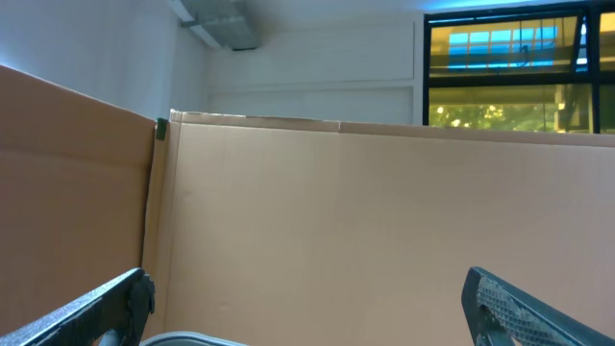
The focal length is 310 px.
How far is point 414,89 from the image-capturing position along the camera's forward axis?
2.494m

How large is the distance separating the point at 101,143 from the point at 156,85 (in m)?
2.070

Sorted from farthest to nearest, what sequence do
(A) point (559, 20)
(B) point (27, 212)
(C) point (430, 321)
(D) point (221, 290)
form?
(A) point (559, 20)
(D) point (221, 290)
(C) point (430, 321)
(B) point (27, 212)

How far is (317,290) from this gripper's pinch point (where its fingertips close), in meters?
0.816

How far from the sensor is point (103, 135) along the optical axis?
0.669 meters

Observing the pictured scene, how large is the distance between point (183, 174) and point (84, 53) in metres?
1.847

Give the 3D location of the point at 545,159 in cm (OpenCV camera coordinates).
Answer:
(61.1, -3.8, 79.3)

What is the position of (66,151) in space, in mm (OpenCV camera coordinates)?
(-462, -43, 590)

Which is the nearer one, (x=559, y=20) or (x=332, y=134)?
(x=332, y=134)

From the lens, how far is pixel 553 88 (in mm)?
2309

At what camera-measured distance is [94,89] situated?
220.9 centimetres

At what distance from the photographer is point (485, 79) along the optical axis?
2.371 m

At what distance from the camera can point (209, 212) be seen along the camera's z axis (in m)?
0.919

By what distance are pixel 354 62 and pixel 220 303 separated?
227.9 cm

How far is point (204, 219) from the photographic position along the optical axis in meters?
0.920

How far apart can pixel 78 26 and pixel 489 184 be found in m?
2.581

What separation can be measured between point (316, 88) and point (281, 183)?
77.22 inches

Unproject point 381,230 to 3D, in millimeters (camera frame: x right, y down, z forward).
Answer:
(200, 153, 844)

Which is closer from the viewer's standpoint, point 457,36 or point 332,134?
point 332,134

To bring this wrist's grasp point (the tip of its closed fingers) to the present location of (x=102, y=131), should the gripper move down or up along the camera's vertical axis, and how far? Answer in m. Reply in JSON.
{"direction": "up", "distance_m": 0.125}

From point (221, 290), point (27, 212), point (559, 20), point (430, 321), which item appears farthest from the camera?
point (559, 20)

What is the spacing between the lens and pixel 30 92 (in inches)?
20.18

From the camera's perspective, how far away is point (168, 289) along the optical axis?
92.0 cm

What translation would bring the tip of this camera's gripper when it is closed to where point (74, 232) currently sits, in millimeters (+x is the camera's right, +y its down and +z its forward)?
(-478, 86, 537)

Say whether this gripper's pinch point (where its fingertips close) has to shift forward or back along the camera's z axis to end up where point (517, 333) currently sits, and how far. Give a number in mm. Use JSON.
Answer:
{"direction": "back", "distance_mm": 24}

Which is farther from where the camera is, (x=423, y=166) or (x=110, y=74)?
(x=110, y=74)

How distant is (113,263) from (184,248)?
0.202 meters
